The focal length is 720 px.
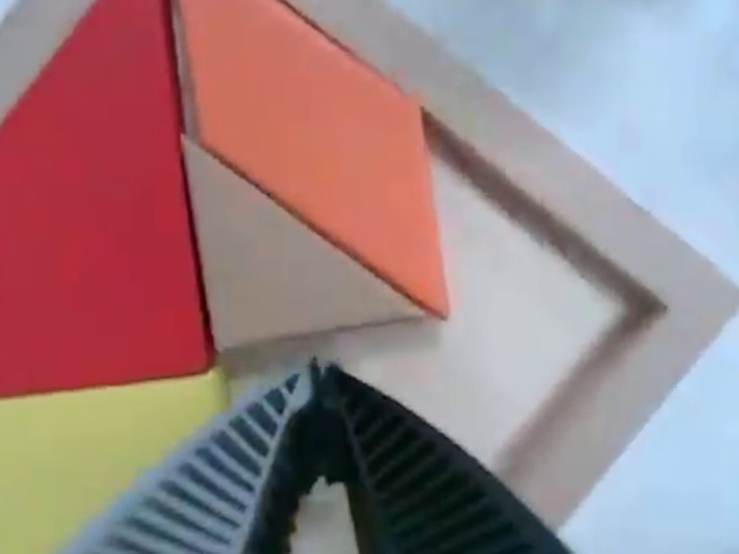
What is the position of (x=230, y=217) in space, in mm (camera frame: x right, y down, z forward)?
(-22, -9, 112)

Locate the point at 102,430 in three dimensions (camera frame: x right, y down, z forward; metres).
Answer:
(-0.042, 0.024, 0.114)

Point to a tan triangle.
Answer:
[270,265]

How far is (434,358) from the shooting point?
12.2cm

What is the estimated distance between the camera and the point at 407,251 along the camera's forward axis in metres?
0.114

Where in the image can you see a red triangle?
(43, 225)

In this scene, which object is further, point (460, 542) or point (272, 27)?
point (272, 27)

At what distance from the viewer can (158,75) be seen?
0.111 metres

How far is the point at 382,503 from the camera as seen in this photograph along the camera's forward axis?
3.79 inches

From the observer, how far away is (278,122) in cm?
11.2

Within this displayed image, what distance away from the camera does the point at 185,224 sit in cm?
11.2

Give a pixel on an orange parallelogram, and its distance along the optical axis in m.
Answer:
(316,115), 0.113 m

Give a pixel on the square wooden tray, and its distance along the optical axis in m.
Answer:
(650, 302), 0.121 m

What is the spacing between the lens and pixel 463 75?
0.383ft

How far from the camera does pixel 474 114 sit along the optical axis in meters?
0.117

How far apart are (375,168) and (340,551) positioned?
0.065 m

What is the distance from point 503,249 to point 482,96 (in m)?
0.026

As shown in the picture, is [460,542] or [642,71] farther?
[642,71]

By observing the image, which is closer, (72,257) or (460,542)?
(460,542)

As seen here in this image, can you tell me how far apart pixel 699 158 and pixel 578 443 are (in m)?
0.052

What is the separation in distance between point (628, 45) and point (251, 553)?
0.099m
